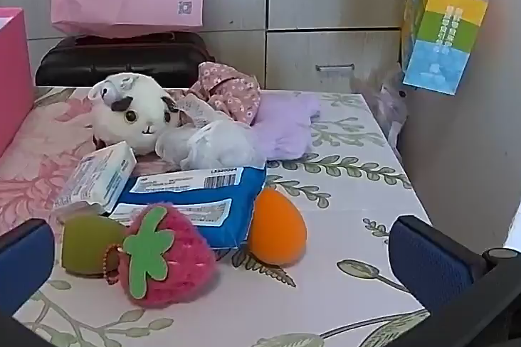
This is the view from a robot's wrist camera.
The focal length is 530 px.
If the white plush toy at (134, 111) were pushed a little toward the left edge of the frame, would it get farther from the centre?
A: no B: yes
B
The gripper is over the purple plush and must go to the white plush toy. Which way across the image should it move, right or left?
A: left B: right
A
